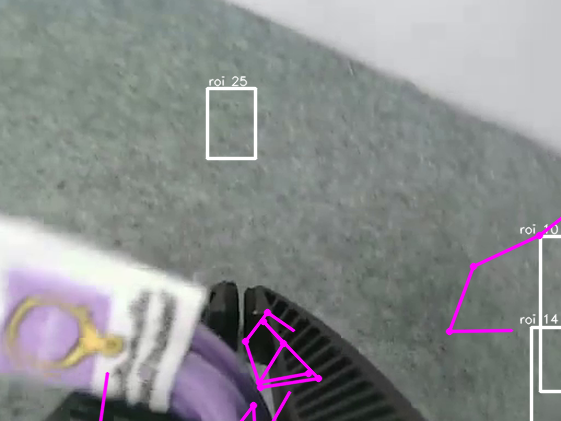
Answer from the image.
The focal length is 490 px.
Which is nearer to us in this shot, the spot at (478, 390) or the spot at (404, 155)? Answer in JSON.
{"value": "spot at (478, 390)"}
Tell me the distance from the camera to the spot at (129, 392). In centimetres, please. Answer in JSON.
{"value_cm": 8.7}
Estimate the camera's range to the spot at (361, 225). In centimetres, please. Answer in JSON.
{"value_cm": 33.6}
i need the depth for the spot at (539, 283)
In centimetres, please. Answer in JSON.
{"value_cm": 33.6}
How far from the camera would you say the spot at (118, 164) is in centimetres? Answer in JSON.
{"value_cm": 32.9}
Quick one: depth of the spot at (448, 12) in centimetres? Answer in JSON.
{"value_cm": 32.5}
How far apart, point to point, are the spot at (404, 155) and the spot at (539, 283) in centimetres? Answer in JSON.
{"value_cm": 12.7}
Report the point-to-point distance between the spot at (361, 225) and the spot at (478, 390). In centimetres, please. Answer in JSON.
{"value_cm": 12.5}
